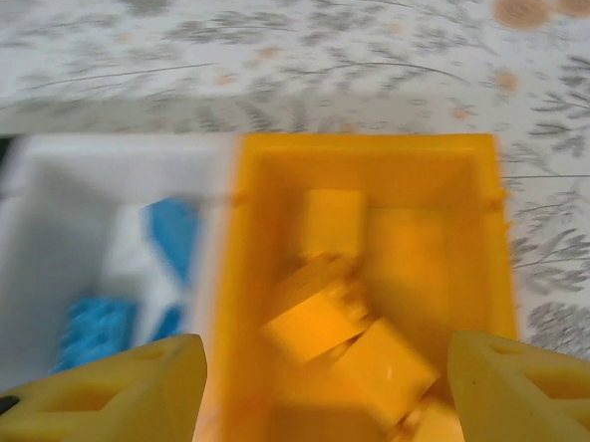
Would moving right or moving left take the gripper toward the orange bin at pixel [437, 280]?
A) right
B) left
A
Which is closer to the robot gripper's fingertips: the yellow lego at pixel [333, 222], or the blue lego at pixel [98, 332]?
A) the blue lego
B) the yellow lego
B
To end up at the orange-yellow brick at pixel [313, 322], should the blue lego at pixel [98, 332] be nudged left or right?
A) left
B) right
B
Starting from the yellow lego at pixel [333, 222], which way in the image do you go to reach the orange-yellow brick at pixel [313, 322]: up or down?
A) down
B) up
A
do the fingertips undershoot the orange-yellow brick at pixel [313, 322] when the gripper goes 12 centimetres forward?
A) Yes
B) No
B
Is the gripper's fingertip position past the orange bin at pixel [437, 280] after moving 7 centimetres forward?
A) Yes
B) No
B
